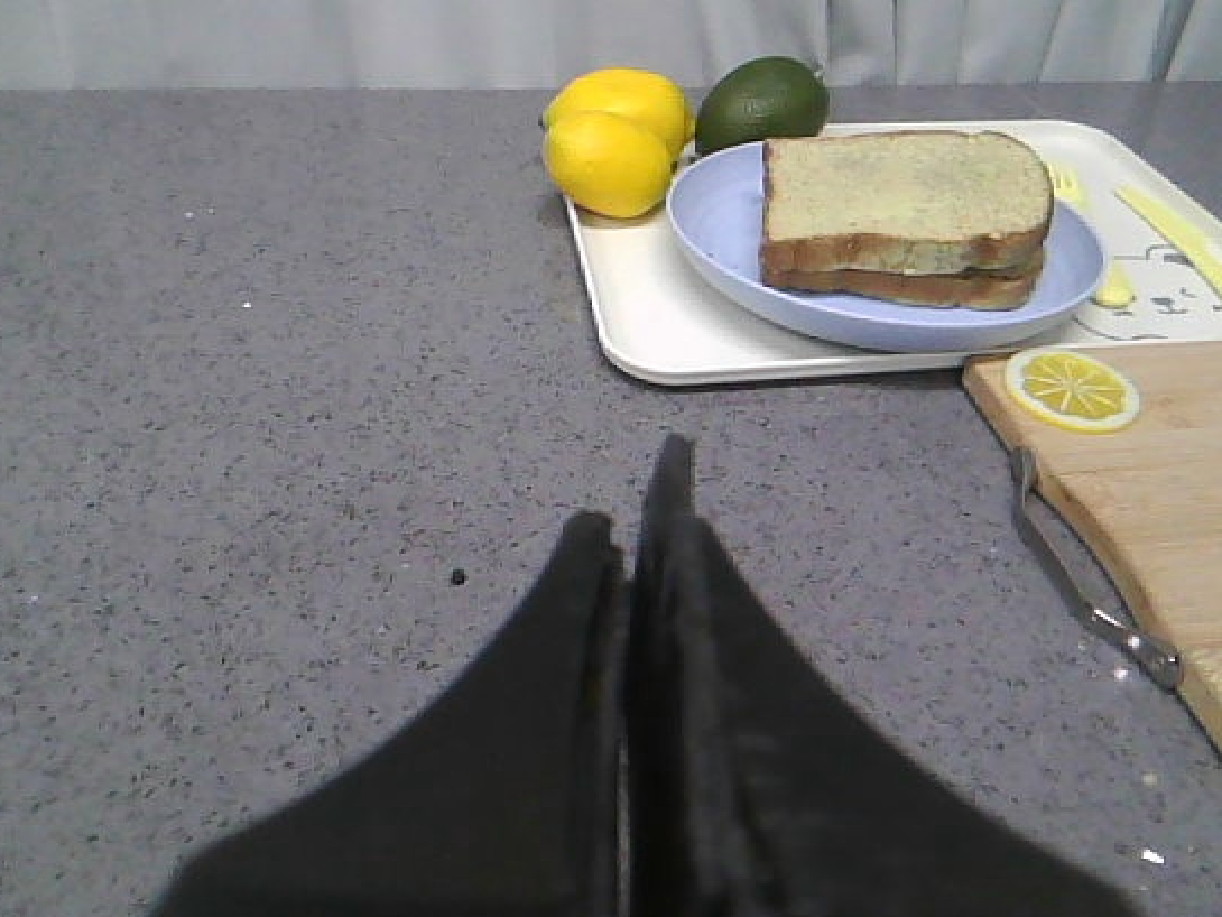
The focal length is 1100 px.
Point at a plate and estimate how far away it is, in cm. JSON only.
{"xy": [716, 198], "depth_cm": 62.5}
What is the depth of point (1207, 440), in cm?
48.4
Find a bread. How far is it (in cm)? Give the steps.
Position in the image: (913, 202)
Opposite edges: (765, 211), (1051, 196)
Size in the image = sqrt((1051 - 765)^2 + (211 - 196)^2) = 286 px
Real size: about 14.1 cm
Depth = focal length * real size / size in the image = 1100 * 14.1 / 286 = 54.2 cm
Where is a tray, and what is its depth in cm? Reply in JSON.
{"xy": [664, 326], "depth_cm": 54.4}
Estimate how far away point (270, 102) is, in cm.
73.5
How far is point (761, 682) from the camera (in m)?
0.08
